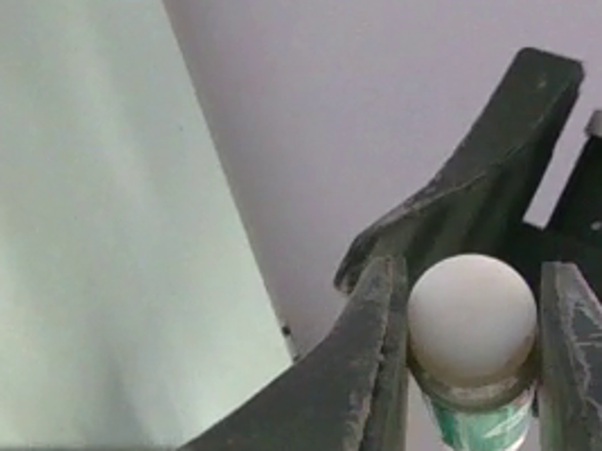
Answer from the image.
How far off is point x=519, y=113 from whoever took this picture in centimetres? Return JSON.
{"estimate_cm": 27.3}
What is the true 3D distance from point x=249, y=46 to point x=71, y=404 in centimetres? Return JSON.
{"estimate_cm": 41.4}
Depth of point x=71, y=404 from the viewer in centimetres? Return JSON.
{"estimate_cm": 62.5}
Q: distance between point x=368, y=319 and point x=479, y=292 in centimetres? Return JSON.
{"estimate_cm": 1.6}
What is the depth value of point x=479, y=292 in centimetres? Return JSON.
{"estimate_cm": 12.5}
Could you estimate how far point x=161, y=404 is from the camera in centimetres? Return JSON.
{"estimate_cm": 69.5}
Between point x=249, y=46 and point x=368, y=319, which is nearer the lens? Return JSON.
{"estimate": "point x=368, y=319"}
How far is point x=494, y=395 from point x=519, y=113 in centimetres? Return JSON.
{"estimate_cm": 16.1}
